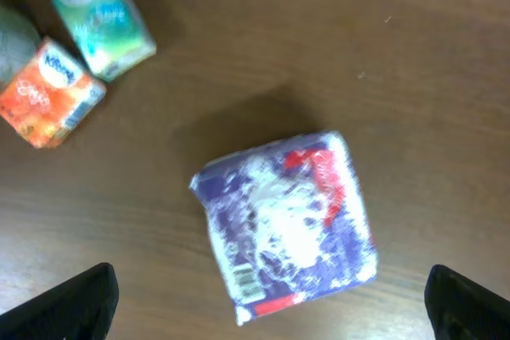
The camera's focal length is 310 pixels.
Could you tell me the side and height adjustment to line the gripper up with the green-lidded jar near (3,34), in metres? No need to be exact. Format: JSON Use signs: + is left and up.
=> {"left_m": 0.20, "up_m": 0.07}
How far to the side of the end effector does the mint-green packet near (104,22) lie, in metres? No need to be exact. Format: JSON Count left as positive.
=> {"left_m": 0.13}
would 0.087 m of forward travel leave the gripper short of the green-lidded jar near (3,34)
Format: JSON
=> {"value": true}
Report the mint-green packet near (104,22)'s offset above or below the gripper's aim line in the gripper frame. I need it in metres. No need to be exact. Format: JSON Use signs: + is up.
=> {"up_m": 0.08}
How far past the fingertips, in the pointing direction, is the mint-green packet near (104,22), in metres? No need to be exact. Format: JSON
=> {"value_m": 0.20}
